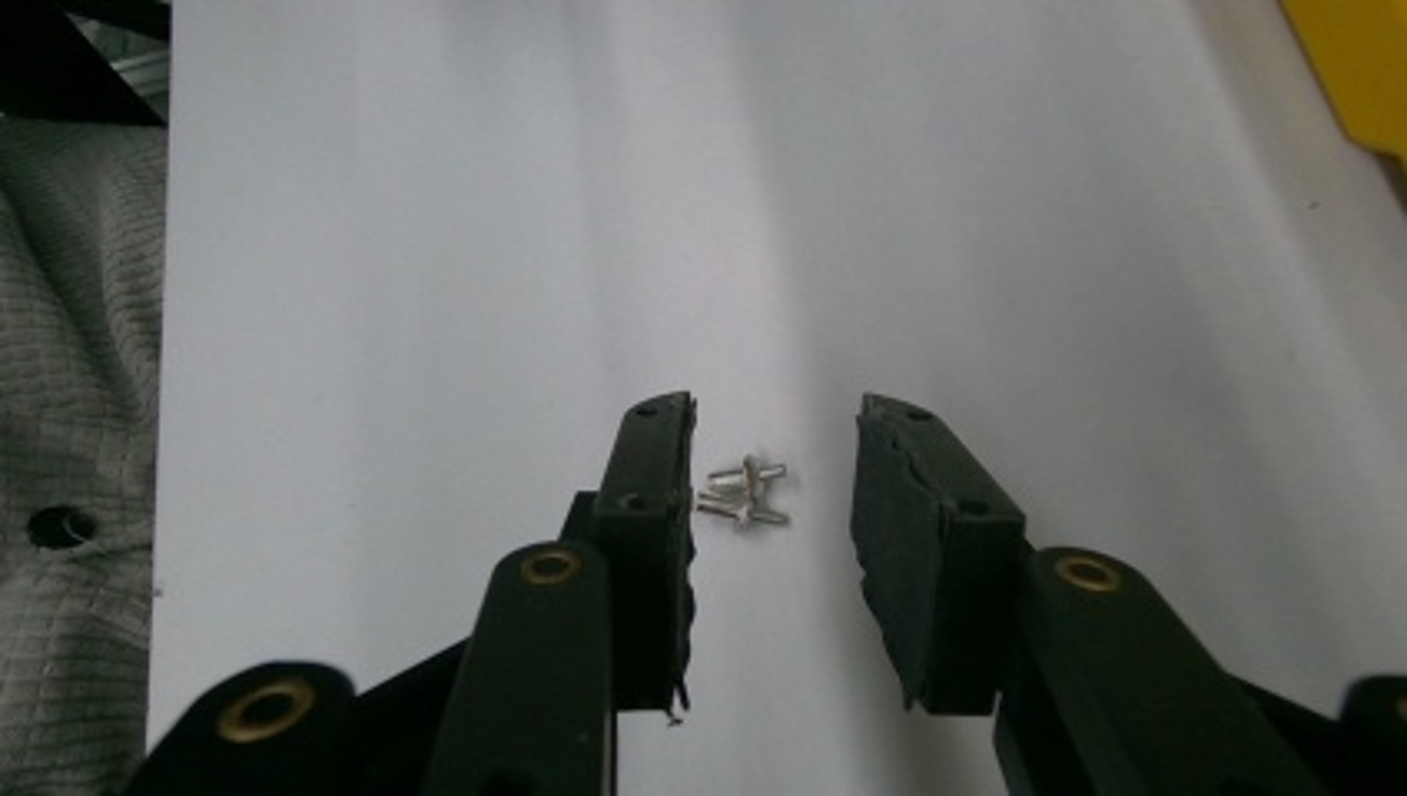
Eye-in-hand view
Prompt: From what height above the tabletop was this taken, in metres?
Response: 0.155 meters

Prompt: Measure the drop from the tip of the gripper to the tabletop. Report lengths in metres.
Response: 0.046 meters

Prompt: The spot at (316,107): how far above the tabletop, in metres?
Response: 0.000 meters

